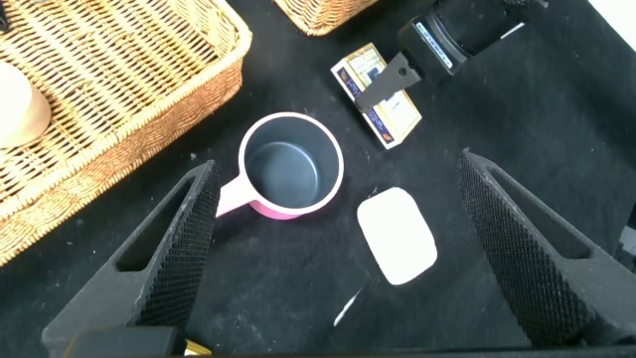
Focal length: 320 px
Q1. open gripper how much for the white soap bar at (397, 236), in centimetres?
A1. 6.2 cm

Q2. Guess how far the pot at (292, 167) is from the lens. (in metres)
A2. 0.311 m

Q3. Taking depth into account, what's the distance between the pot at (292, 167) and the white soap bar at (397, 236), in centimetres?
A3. 12.0 cm

